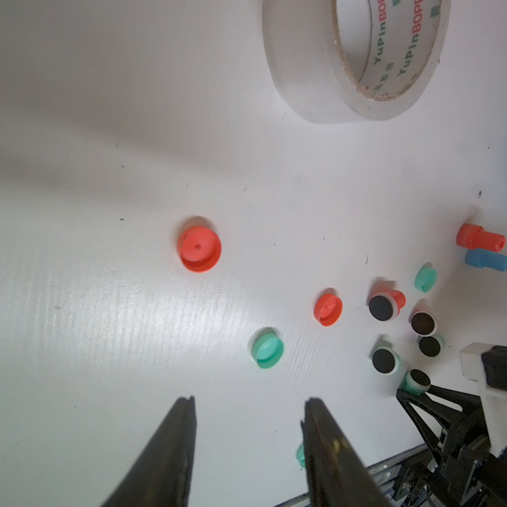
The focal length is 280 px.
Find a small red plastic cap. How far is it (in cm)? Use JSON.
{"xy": [199, 241], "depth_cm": 17.3}
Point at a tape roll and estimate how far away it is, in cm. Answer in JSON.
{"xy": [368, 34], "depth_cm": 19.0}
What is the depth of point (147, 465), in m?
0.066
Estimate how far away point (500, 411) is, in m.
0.277
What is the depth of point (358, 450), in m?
0.359
